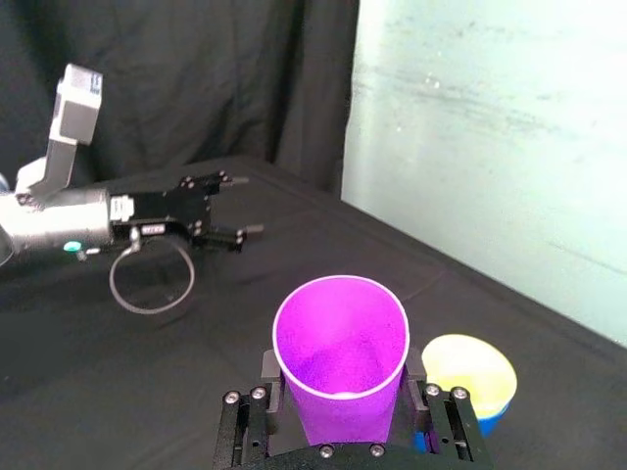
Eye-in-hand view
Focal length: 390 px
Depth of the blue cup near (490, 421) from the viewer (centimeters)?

25.3 centimeters

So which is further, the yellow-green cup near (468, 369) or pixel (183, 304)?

Pixel (183, 304)

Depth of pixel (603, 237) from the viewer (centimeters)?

62.3 centimeters

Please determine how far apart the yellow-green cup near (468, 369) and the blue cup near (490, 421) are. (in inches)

1.4 inches

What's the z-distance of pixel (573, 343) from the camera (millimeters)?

420 millimeters

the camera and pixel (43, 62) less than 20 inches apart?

No

